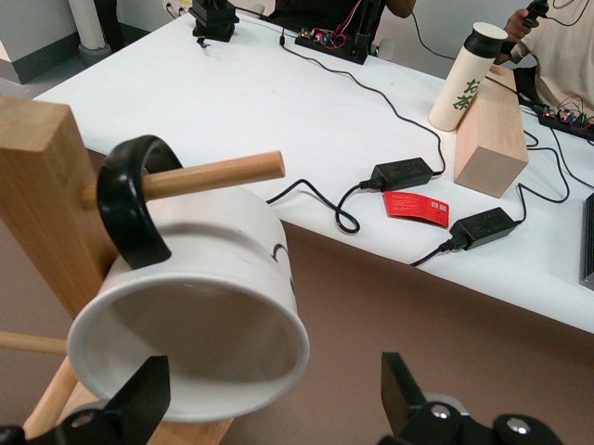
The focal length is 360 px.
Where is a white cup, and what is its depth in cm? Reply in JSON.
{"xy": [213, 308], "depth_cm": 20.7}
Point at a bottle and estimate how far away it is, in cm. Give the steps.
Pixel: (481, 46)
Endpoints: (451, 69), (479, 83)
Apparent size = sqrt((479 - 451)^2 + (83 - 69)^2) = 31 px
True size: about 6.3 cm
Depth = focal length * true size / apparent size = 360 * 6.3 / 31 = 73.2 cm
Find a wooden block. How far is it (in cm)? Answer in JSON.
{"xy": [492, 153], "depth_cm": 62.7}
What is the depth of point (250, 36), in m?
0.94
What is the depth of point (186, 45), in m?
0.85
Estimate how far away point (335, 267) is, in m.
0.51
